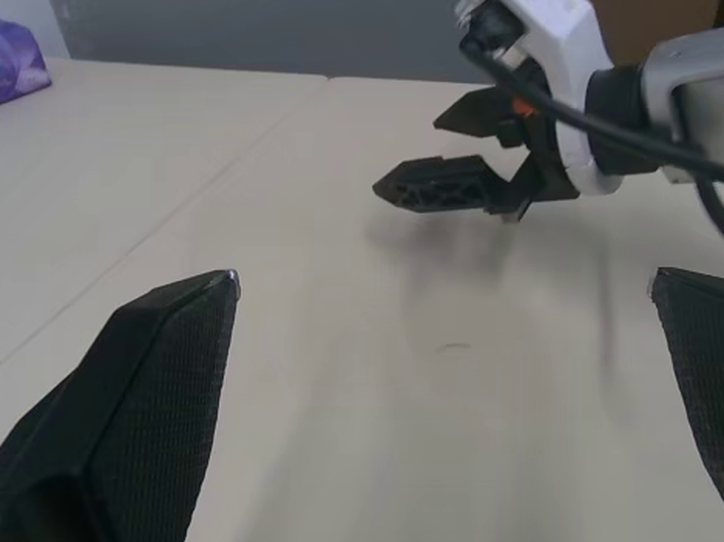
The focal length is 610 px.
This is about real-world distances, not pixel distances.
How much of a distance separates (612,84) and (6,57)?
566 mm

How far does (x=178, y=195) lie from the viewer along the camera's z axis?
1.324 ft

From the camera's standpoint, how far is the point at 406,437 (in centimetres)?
22.7

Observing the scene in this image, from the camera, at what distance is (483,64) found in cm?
22.9

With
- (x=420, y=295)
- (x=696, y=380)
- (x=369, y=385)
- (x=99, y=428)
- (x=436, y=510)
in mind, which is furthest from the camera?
(x=420, y=295)

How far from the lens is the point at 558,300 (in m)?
0.28

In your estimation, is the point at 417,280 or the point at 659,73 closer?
the point at 659,73

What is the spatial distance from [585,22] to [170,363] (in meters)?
0.22

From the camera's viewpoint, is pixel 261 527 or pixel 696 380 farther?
pixel 261 527

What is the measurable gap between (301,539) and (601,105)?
19.2 centimetres

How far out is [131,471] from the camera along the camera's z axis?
67 mm

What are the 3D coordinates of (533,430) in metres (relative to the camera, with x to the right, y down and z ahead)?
(0.063, 0.058, 0.223)

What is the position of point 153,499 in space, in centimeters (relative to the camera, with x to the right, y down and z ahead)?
(-2.4, 2.6, 7.2)

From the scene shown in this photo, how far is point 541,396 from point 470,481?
0.05m

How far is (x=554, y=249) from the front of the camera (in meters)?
0.31

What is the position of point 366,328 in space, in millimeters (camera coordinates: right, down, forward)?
(2, 26, 279)

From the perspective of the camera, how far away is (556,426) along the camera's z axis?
22.3cm

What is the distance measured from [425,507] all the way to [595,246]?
0.17 metres

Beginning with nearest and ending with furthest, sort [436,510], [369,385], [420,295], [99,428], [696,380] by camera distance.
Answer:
[99,428], [696,380], [436,510], [369,385], [420,295]

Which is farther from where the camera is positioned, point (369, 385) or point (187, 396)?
point (369, 385)

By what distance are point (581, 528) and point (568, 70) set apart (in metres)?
0.16

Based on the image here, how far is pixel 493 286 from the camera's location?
29.4cm

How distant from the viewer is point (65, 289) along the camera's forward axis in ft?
1.07
